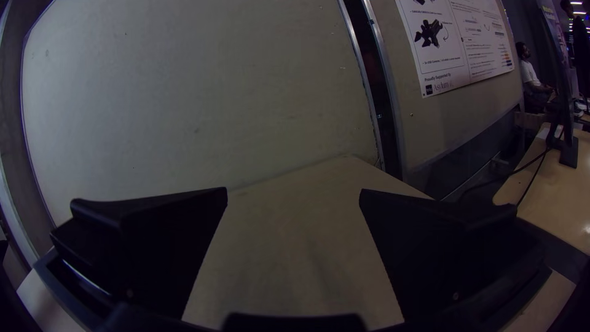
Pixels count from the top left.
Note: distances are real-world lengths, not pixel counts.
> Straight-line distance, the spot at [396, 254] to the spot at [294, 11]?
61.1 cm.
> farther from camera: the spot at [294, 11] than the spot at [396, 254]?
Yes.
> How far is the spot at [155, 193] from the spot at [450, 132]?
106.2 cm.
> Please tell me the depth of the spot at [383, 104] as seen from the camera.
59.9 cm.
